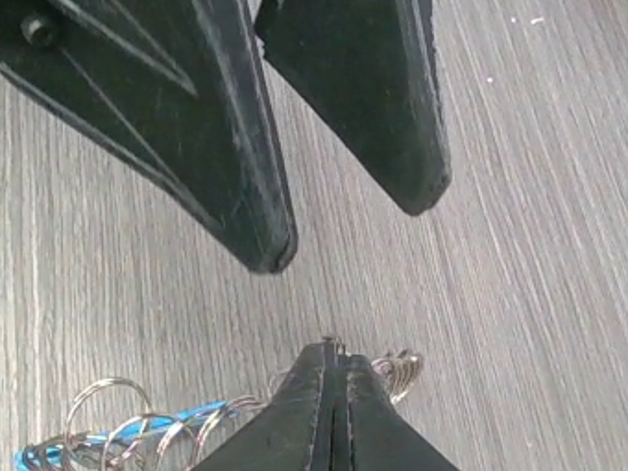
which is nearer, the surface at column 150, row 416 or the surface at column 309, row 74 surface at column 309, row 74
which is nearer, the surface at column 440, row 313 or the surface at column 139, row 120 surface at column 139, row 120
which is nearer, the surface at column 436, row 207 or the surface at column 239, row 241 surface at column 239, row 241
